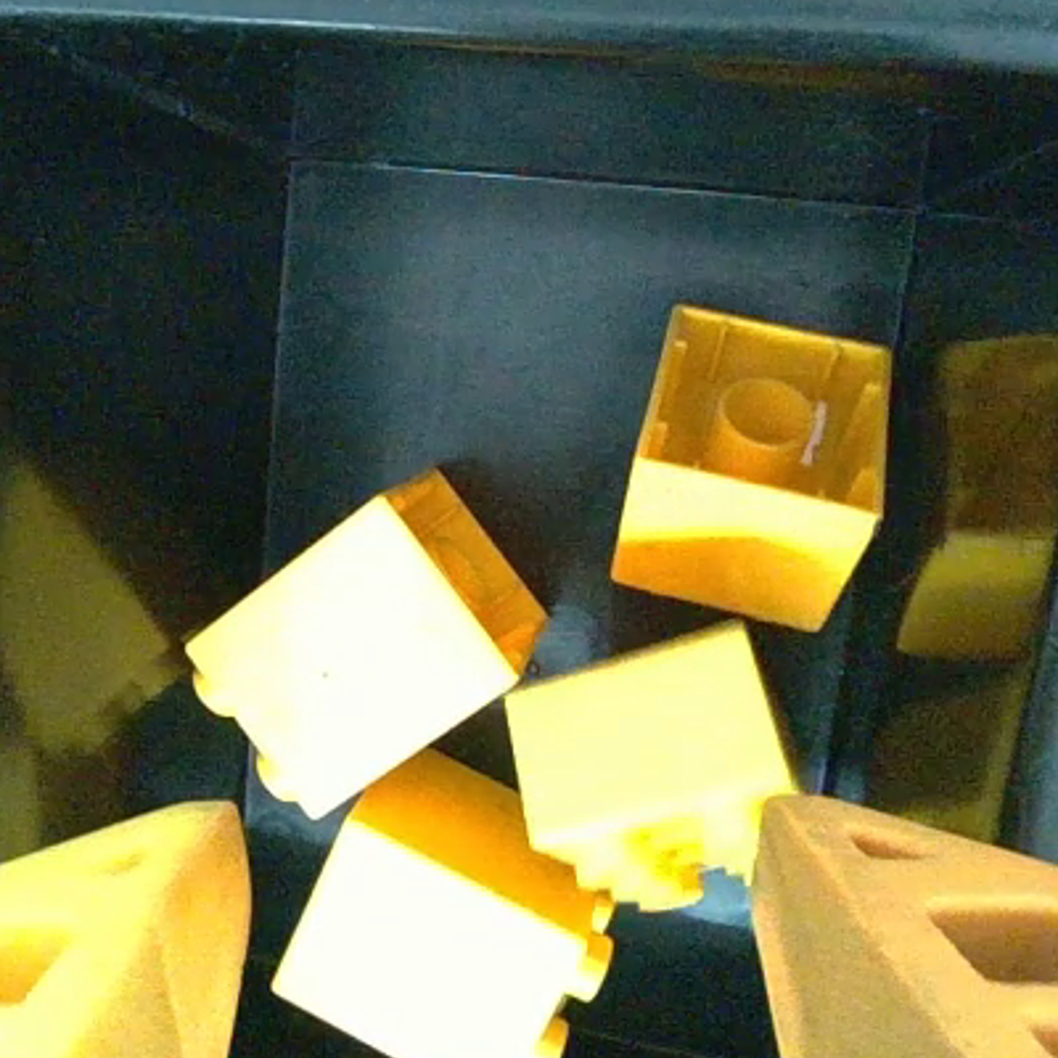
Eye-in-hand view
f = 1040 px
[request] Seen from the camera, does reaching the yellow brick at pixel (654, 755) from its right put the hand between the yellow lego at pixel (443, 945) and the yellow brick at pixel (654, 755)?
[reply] No.
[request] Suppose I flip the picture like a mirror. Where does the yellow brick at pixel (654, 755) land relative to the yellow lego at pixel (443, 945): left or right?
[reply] Left.
